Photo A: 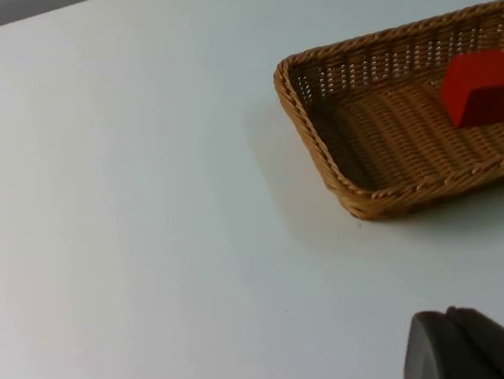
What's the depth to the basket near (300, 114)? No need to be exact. 478 millimeters
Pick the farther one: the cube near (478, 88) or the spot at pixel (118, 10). the spot at pixel (118, 10)
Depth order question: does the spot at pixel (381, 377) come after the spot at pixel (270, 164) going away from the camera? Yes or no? no
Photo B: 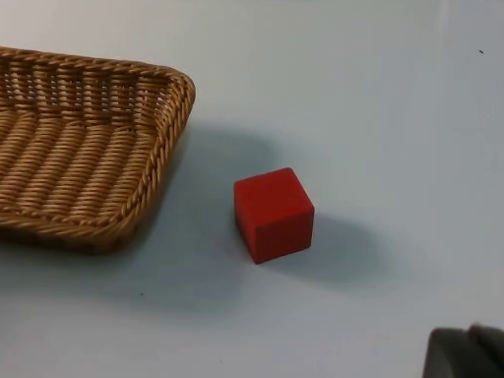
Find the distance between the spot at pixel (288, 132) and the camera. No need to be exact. 584 millimeters
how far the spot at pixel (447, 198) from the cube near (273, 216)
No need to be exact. 171 millimeters
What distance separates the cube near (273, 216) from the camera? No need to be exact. 446 millimeters
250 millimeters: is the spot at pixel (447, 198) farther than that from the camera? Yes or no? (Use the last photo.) yes
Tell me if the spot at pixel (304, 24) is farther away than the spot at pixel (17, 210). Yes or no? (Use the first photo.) yes
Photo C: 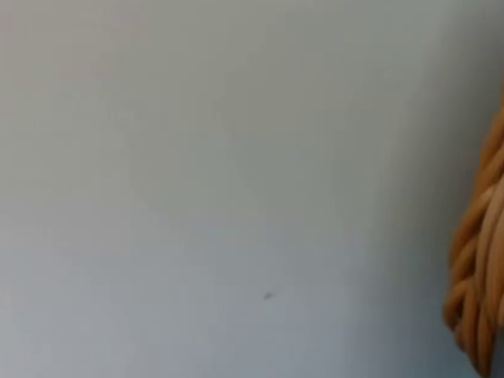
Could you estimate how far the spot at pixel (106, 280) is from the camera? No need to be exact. 193 millimeters
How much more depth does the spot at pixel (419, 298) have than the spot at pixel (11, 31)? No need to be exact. 87 millimeters
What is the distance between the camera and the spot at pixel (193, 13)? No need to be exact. 197 millimeters
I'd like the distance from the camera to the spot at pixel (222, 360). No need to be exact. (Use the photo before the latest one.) 421 millimeters
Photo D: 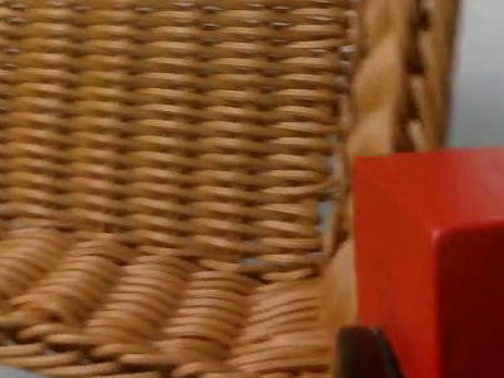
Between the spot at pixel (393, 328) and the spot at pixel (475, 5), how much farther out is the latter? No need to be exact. 237 millimeters
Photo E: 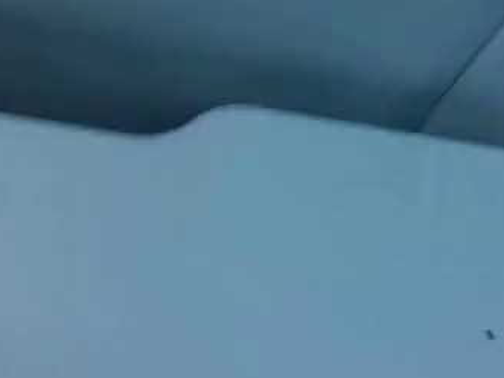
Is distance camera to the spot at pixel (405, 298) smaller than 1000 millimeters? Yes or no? yes
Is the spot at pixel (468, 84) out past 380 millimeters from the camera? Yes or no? yes
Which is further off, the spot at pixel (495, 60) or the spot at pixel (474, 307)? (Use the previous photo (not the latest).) the spot at pixel (495, 60)
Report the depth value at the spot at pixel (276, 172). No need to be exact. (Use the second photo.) 477 millimeters
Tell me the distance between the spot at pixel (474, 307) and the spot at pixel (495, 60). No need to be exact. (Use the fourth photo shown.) 278 millimeters
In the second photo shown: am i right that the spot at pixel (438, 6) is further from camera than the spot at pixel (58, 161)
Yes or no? yes
